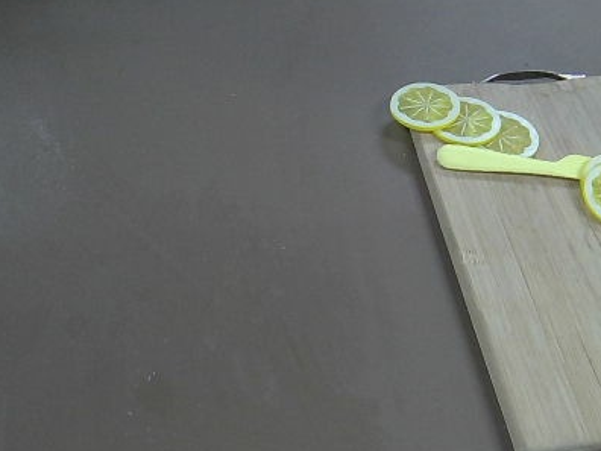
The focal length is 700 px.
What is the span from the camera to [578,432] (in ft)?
1.397

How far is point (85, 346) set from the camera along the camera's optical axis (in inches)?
18.19

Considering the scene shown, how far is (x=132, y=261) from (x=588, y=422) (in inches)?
12.77

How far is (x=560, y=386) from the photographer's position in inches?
17.51

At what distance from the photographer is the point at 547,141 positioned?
1.911 feet

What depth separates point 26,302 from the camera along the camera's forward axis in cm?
48.0

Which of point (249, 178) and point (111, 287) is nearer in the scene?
point (111, 287)

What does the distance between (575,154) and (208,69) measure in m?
0.326

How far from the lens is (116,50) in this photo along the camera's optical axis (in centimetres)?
64.9

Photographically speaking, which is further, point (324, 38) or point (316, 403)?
point (324, 38)

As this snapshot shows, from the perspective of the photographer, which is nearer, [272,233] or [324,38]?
[272,233]

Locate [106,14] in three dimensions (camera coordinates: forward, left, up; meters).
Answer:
(0.680, 0.184, 0.200)

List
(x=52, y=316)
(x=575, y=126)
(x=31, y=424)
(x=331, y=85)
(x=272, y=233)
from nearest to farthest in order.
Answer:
1. (x=31, y=424)
2. (x=52, y=316)
3. (x=272, y=233)
4. (x=575, y=126)
5. (x=331, y=85)

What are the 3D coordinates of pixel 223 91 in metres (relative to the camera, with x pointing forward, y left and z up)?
(0.623, 0.067, 0.117)

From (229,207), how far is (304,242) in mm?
65

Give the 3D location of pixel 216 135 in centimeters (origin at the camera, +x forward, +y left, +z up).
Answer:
(59.0, 7.0, 7.4)

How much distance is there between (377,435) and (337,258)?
0.137 m

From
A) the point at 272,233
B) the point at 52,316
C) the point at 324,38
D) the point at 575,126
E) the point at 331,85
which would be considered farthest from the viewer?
the point at 324,38

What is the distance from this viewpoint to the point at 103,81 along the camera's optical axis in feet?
2.042

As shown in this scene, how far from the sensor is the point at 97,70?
0.630 m

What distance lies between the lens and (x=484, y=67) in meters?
0.666

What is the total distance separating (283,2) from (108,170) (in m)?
0.269

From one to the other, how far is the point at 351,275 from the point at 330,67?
0.757ft
